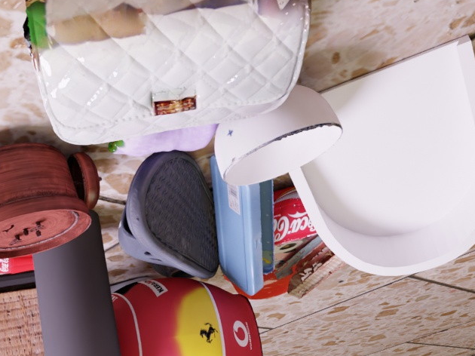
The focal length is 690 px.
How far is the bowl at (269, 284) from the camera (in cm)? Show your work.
Opposite edges: (237, 293), (292, 276)
True span across the line of sight ≈ 9.1 cm
Span in pixels = sqrt((292 - 237)^2 + (293 - 276)^2) = 58 px
Distance = focal length * true span / span in pixels = 690 * 9.1 / 58 = 108.3 cm
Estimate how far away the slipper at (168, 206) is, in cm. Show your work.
Opposite edges: (170, 151), (170, 268)
True span across the line of sight ≈ 12.8 cm
Span in pixels = 268 - 151 = 117 px
Distance = focal length * true span / span in pixels = 690 * 12.8 / 117 = 75.5 cm
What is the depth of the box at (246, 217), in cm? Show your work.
Opposite edges: (214, 156), (253, 295)
True span across the line of sight ≈ 16.2 cm
Span in pixels = sqrt((253 - 214)^2 + (295 - 156)^2) = 144 px
Distance = focal length * true span / span in pixels = 690 * 16.2 / 144 = 77.6 cm
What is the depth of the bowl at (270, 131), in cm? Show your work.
Opposite edges: (218, 167), (332, 109)
True span across the line of sight ≈ 11.5 cm
Span in pixels = sqrt((332 - 218)^2 + (167 - 109)^2) = 128 px
Distance = focal length * true span / span in pixels = 690 * 11.5 / 128 = 62.0 cm
